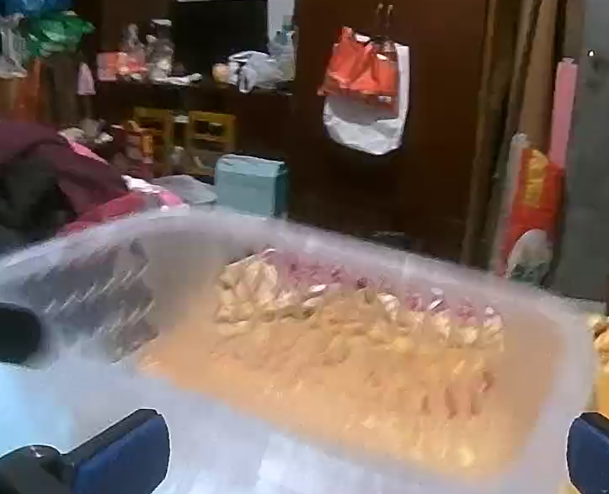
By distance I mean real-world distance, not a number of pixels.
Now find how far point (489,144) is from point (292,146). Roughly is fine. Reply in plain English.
Just about 0.8 m.

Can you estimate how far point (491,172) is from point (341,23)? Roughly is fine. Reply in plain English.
Approximately 0.8 m.

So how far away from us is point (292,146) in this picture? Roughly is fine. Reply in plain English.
2.5 m from the camera.

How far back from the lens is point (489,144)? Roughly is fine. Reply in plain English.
Maybe 2.3 m.

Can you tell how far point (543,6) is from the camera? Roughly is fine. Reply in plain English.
Around 2.2 m.

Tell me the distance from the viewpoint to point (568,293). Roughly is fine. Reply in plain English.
It's roughly 2.4 m from the lens.

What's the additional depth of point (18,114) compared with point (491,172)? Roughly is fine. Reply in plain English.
Roughly 0.4 m farther from the camera.

